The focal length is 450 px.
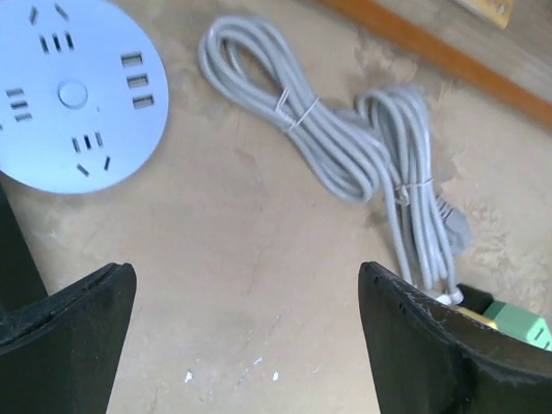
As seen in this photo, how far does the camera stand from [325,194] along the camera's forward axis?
0.356m

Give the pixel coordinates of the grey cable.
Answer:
(340, 141)

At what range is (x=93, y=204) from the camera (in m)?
0.277

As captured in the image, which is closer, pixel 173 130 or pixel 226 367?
pixel 173 130

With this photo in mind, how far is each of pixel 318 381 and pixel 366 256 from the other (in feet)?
0.362

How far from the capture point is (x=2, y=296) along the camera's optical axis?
214mm

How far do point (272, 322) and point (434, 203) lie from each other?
0.158 m

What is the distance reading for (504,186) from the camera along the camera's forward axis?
45.4 cm

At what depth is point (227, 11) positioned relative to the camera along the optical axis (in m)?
0.304

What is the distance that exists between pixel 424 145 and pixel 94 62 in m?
0.236

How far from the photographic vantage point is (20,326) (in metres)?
0.089

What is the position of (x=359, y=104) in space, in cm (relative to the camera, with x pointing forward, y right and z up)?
(35.1, 6.6, 8.1)

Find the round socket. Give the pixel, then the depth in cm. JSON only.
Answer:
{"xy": [60, 100], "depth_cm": 23.1}

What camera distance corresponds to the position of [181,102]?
0.969 ft

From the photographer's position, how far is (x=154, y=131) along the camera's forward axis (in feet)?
0.857

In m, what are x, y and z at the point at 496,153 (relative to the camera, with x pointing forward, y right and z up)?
(0.444, 0.219, 0.054)

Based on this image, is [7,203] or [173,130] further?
[173,130]

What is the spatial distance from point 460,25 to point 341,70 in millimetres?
139

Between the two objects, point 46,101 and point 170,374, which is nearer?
point 46,101
